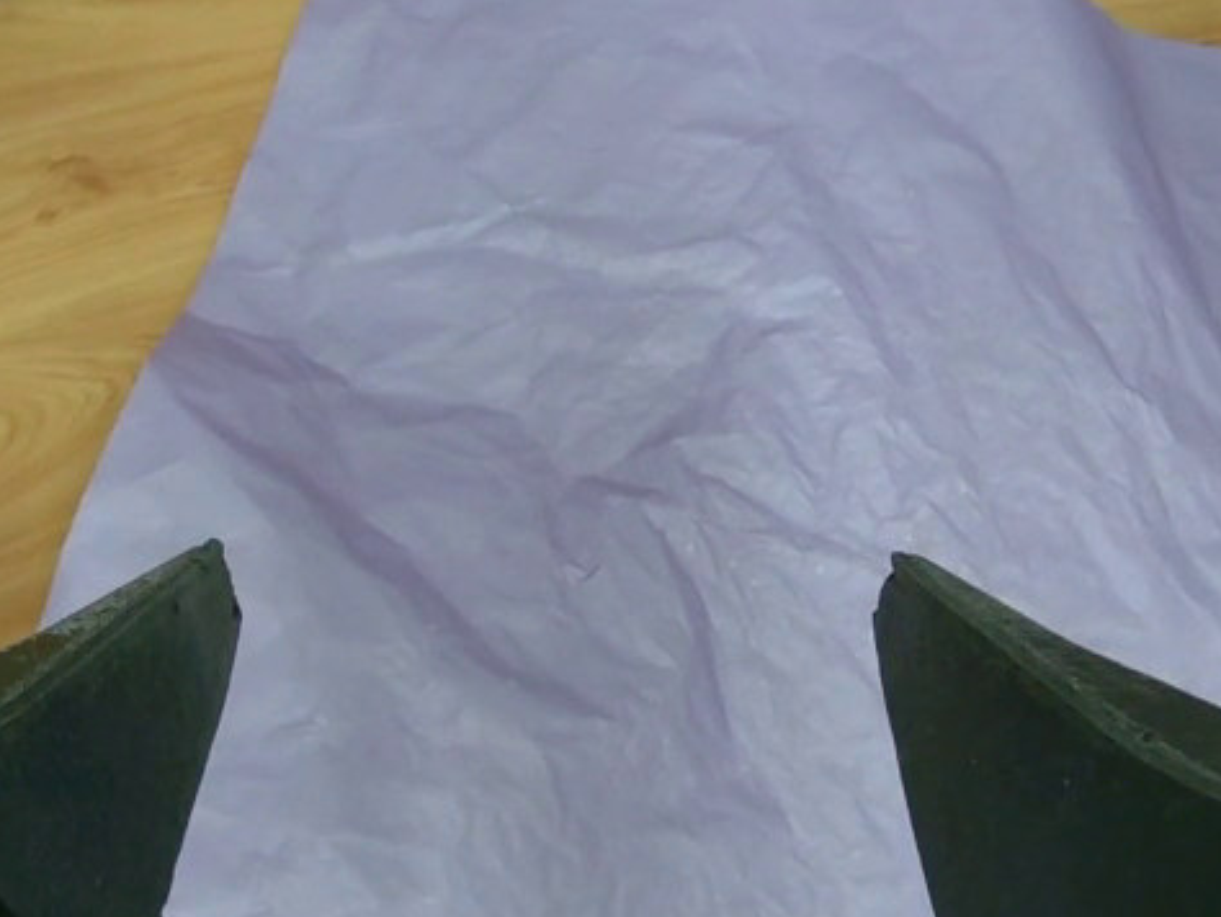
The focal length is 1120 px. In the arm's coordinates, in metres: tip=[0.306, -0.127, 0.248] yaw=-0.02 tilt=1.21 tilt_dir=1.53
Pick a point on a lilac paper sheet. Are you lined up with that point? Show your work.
Lilac paper sheet: at (768, 264)
Going straight down, the gripper lands at: (511, 701)
Offset right in the picture ≈ 0.094 m
Offset up in the picture ≈ 0.166 m
Picture right, in the arm's axes = (cos(yaw), sin(yaw)) = (cos(-0.02), sin(-0.02)) = (1.000, -0.020)
Picture up, in the arm's axes = (-sin(yaw), cos(yaw)) = (0.020, 1.000)
Move = offset right × picture right + offset up × picture up = 0.094 × (1.000, -0.020) + 0.166 × (0.020, 1.000) = (0.097, 0.164) m
Target = tip + move = (0.306, -0.127) + (0.097, 0.164) = (0.403, 0.037) m
Length of the move = √(0.097² + 0.164²) = 0.191 m
Lined up (within 0.02 m)? 0.191 ≥ 0.02, so no
